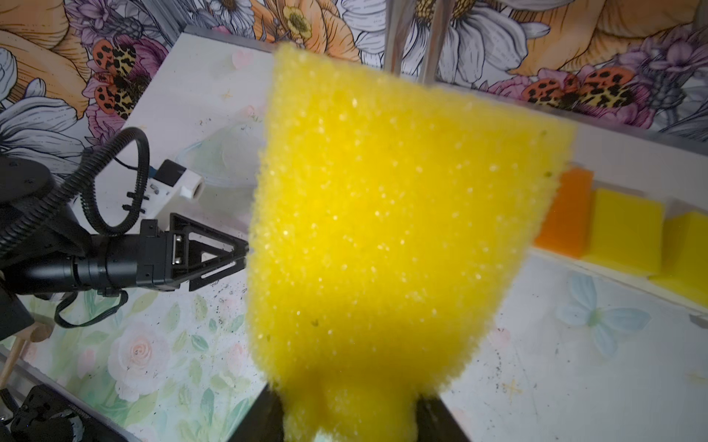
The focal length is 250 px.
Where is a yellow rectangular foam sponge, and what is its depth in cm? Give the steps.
Position in the image: (628, 217)
Endpoints: (619, 270), (633, 195)
Size in the image = √((633 − 619)² + (270 − 195)²) = 76 px
Physical size ≈ 8.7 cm
Distance from the camera = focal length × physical size ÷ size in the image = 250 × 8.7 ÷ 76 = 28.6 cm
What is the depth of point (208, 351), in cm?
39.7
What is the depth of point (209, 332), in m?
0.40
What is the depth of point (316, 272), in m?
0.07
